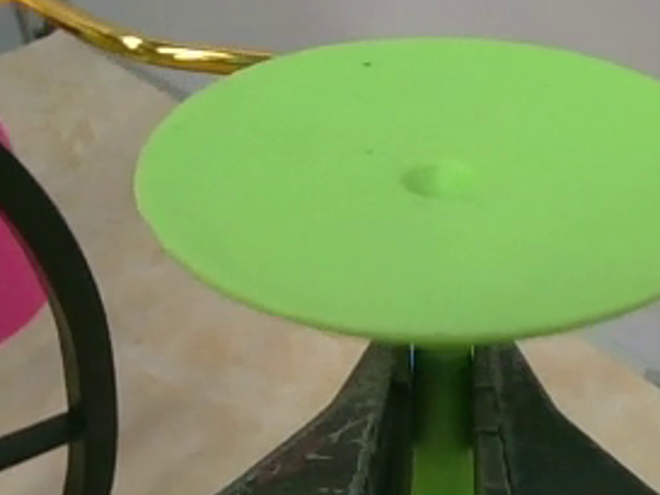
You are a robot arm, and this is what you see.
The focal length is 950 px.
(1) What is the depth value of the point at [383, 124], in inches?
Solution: Measured from the camera, the point at [383, 124] is 4.9 inches away.
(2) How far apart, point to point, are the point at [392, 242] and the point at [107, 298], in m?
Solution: Measured in 3D, the distance from the point at [392, 242] to the point at [107, 298] is 0.391 metres.
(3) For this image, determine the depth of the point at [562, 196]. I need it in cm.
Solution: Relative to the camera, the point at [562, 196] sits at a depth of 11.0 centimetres.
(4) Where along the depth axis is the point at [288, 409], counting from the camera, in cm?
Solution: Looking through the camera, the point at [288, 409] is about 41.1 centimetres away.
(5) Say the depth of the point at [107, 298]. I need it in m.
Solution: From the viewpoint of this photo, the point at [107, 298] is 0.477 metres away.
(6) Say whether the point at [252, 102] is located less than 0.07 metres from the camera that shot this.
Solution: no
